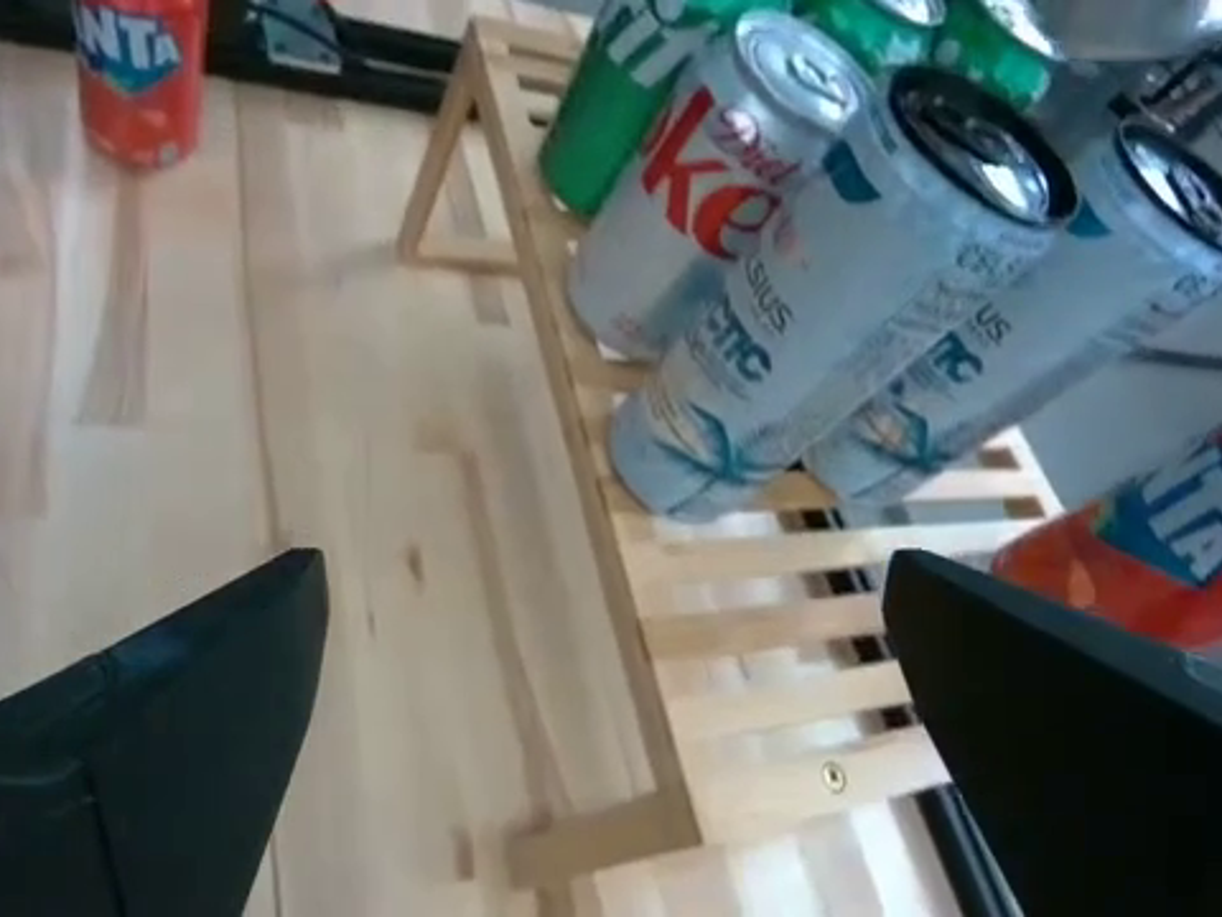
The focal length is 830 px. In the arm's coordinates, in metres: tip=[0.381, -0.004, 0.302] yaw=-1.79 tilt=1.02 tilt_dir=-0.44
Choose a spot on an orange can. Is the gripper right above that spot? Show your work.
Orange can: pixel (1220, 548)
Going straight down, the gripper lands at: (330, 896)
Offset right in the image ~ 0.236 m
Offset up in the image ~ 0.078 m
Image right, in the arm's axes = (cos(yaw), sin(yaw)) = (cos(-1.79), sin(-1.79)) = (-0.217, -0.976)
Image up, in the arm's axes = (-sin(yaw), cos(yaw)) = (0.976, -0.217)
Move = offset right * image right + offset up * image up = 0.236 * (-0.217, -0.976) + 0.078 * (0.976, -0.217) = (0.025, -0.247) m
New position = tip + move = (0.381, -0.004) + (0.025, -0.247) = (0.406, -0.251) m
Distance to move = sqrt(0.025**2 + (-0.247)**2) = 0.248 m
Lined up (within 0.02 m)? 0.248 >= 0.02, so no
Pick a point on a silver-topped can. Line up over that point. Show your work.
Silver-topped can: pixel (1162, 240)
Going straight down, the gripper lands at: (330, 896)
Offset right in the image ~ 0.163 m
Offset up in the image ~ 0.128 m
Image right, in the arm's axes = (cos(yaw), sin(yaw)) = (cos(-1.79), sin(-1.79)) = (-0.217, -0.976)
Image up, in the arm's axes = (-sin(yaw), cos(yaw)) = (0.976, -0.217)
Move = offset right * image right + offset up * image up = 0.163 * (-0.217, -0.976) + 0.128 * (0.976, -0.217) = (0.090, -0.187) m
New position = tip + move = (0.381, -0.004) + (0.090, -0.187) = (0.471, -0.191) m
Distance to move = sqrt(0.090**2 + (-0.187)**2) = 0.208 m
Lined up already (within 0.02 m)? 0.208 >= 0.02, so no
